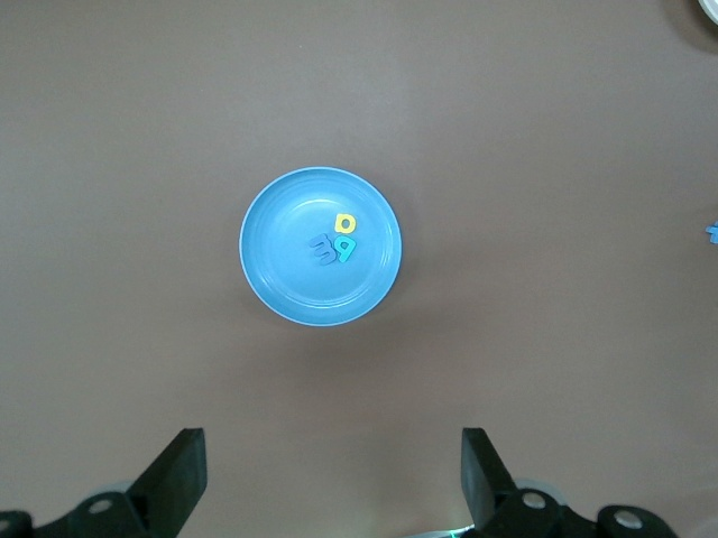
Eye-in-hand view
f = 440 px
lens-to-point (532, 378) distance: 601 mm
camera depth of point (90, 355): 570 mm
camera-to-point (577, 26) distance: 511 mm
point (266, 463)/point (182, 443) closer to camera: point (182, 443)
